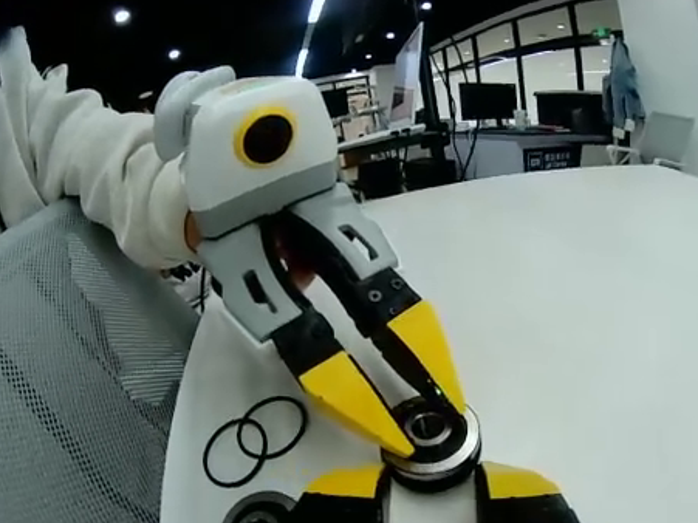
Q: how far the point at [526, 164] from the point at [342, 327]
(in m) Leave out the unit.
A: 2.029
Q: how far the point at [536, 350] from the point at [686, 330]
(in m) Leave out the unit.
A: 0.116
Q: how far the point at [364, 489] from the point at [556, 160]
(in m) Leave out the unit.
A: 2.273
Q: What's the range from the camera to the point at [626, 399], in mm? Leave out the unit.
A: 106
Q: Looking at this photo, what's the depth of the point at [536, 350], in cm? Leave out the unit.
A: 15.9
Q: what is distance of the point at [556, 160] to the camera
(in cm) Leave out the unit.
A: 176.9
